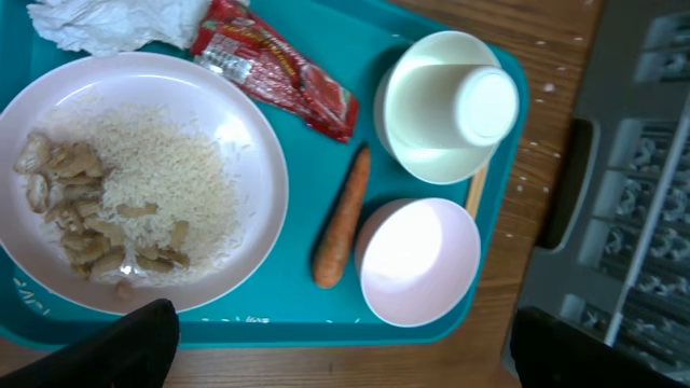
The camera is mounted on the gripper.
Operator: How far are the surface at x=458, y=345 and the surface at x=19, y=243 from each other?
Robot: 16.5 inches
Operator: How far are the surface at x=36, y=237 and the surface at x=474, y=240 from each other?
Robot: 13.3 inches
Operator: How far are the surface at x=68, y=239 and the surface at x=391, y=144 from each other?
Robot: 9.3 inches
